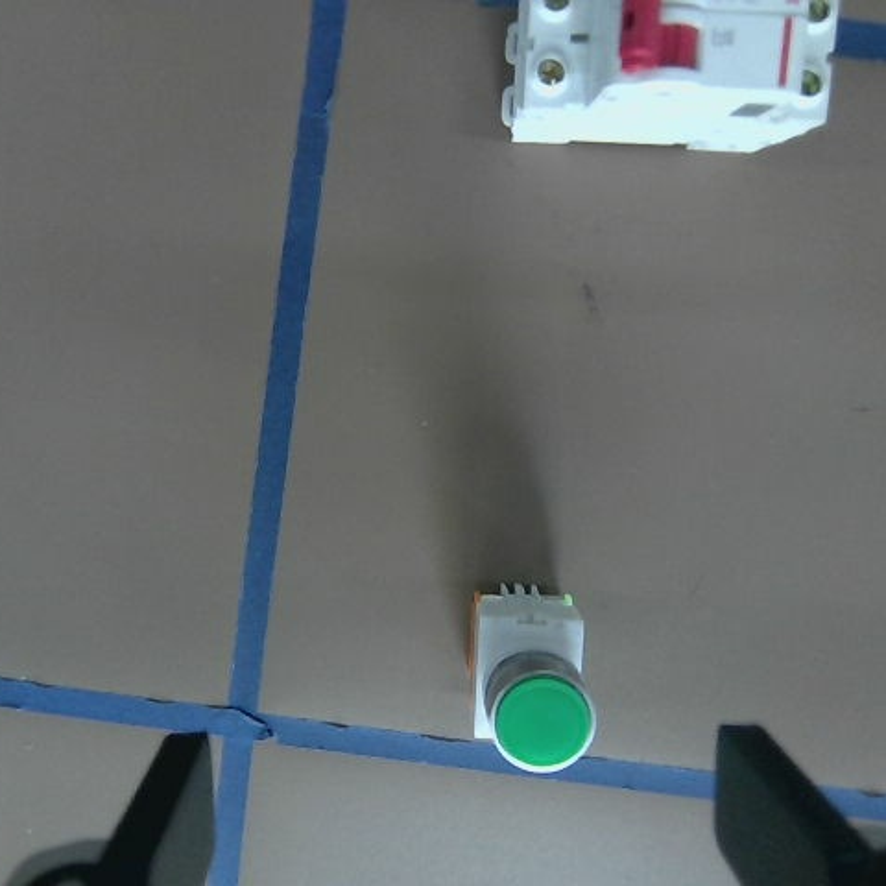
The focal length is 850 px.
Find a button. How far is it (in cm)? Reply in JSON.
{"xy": [536, 687], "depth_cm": 22.0}
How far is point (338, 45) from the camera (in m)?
0.258
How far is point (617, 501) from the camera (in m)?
0.275
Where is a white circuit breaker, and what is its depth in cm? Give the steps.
Pixel: (670, 71)
Endpoints: (512, 76), (831, 76)
Size in the image = 831 - 512 = 319 px
True size: about 8.0 cm
Distance = focal length * true size / size in the image = 850 * 8.0 / 319 = 21.3 cm
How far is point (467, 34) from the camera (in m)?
0.258
